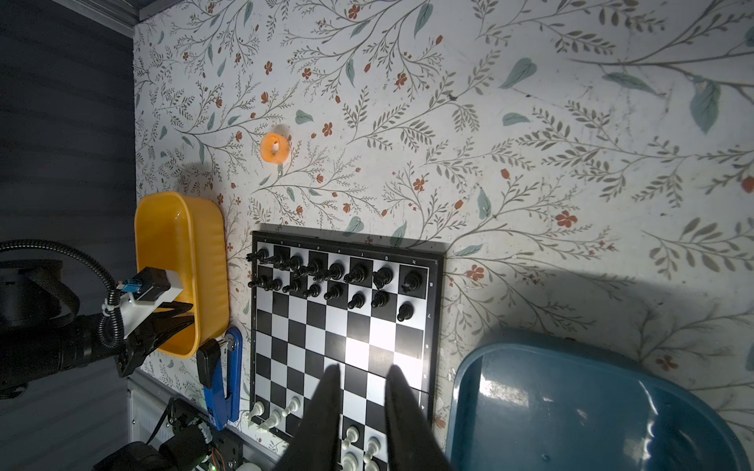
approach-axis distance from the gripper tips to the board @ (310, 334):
20 cm
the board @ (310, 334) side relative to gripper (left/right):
Left
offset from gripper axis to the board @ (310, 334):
Left by 7 cm / down by 19 cm
